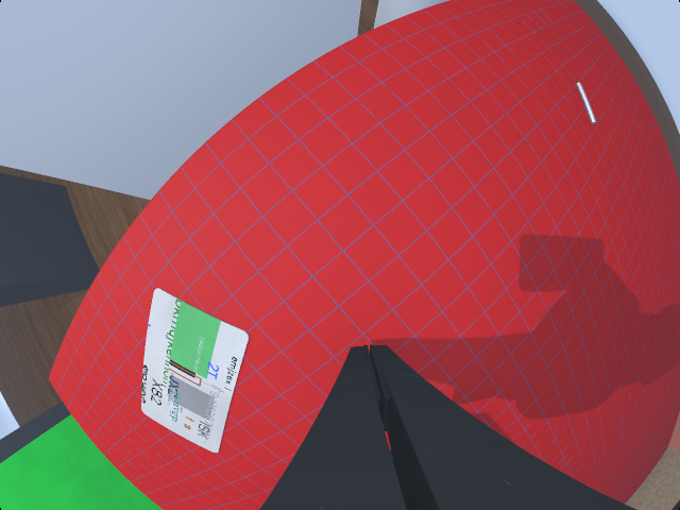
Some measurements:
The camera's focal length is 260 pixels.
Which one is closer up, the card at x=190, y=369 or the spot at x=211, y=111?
card at x=190, y=369
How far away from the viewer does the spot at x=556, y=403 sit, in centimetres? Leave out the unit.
11.5
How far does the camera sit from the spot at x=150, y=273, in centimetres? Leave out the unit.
10.6
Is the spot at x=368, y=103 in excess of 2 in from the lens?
Yes.
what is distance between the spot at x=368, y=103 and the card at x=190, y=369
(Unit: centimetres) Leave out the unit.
15.2
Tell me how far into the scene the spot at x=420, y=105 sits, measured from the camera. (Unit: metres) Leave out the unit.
0.106
